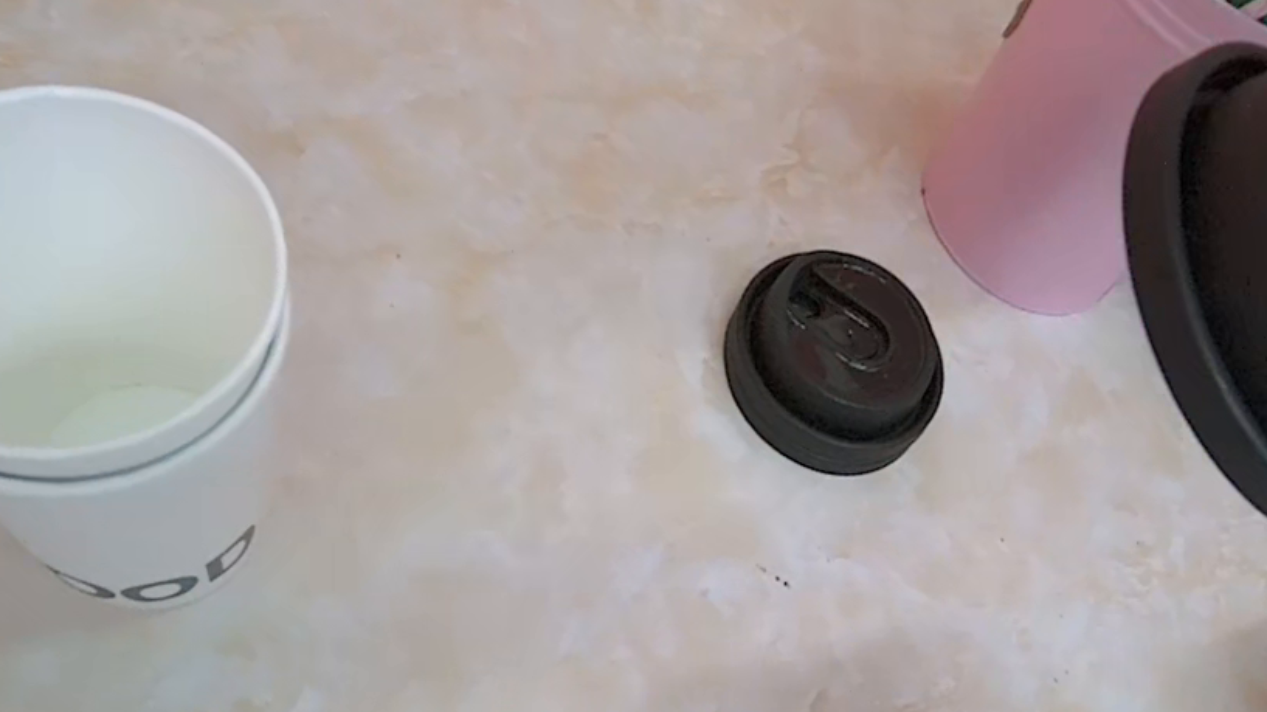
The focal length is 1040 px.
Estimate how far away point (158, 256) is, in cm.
27.8
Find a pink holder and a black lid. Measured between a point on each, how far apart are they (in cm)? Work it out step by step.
Pink holder: at (1019, 186), depth ≈ 43.5 cm
Black lid: at (832, 354), depth ≈ 39.9 cm
Gap in the image plane ≈ 10.7 cm
Depth gap = 43.5 - 39.9 = 3.6 cm
Distance = √(gap in the image plane² + depth gap²) = √(10.7² + 3.6²) = 11.3 cm
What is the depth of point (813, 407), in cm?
39.3
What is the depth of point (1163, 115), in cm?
17.3
